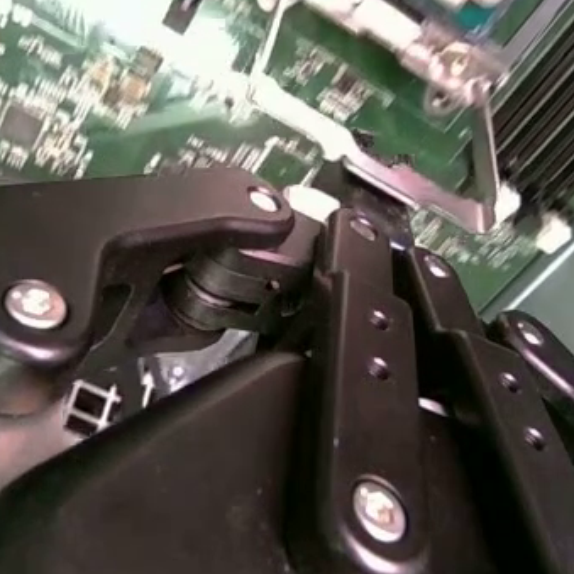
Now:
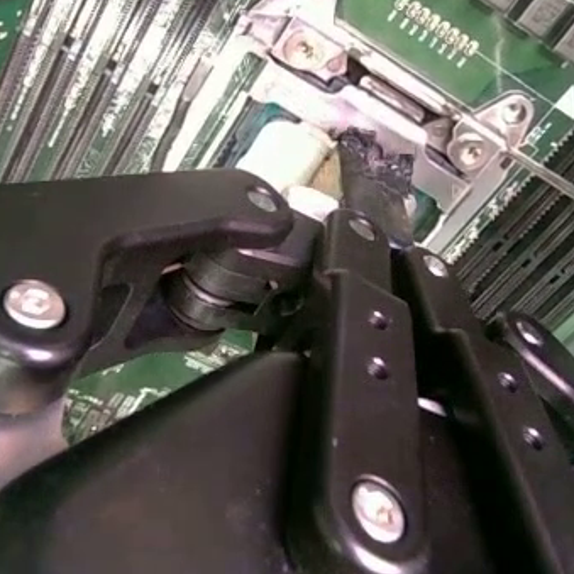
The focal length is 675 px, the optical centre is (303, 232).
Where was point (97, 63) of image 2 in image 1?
out of view
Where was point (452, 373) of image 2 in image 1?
on the gripper
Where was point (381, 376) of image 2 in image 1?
on the gripper
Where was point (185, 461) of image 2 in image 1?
on the gripper
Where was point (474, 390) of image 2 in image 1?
on the gripper
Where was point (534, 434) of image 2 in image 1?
on the gripper
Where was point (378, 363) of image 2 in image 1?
on the gripper
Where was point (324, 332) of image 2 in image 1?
on the gripper
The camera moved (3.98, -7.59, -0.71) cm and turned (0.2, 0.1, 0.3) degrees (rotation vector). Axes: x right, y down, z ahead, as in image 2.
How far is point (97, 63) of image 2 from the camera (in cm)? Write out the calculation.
In image 1: out of view, so can't triangulate
Depth by eye ≈ 15.0 cm
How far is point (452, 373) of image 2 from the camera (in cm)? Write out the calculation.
In image 1: it moves with the camera, so can't triangulate
Depth by eye ≈ 9.7 cm
